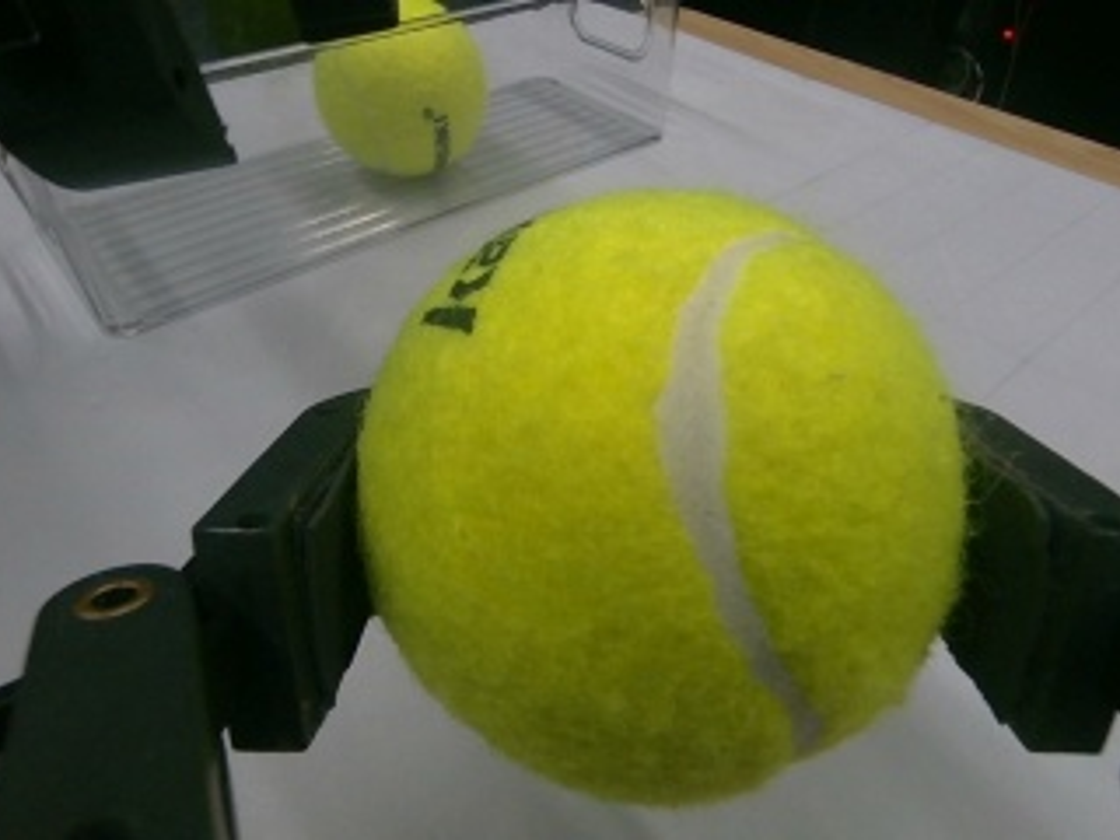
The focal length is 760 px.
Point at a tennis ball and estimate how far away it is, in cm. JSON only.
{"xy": [659, 453], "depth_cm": 6.1}
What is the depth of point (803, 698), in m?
0.065
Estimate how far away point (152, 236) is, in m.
0.239
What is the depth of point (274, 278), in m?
0.259
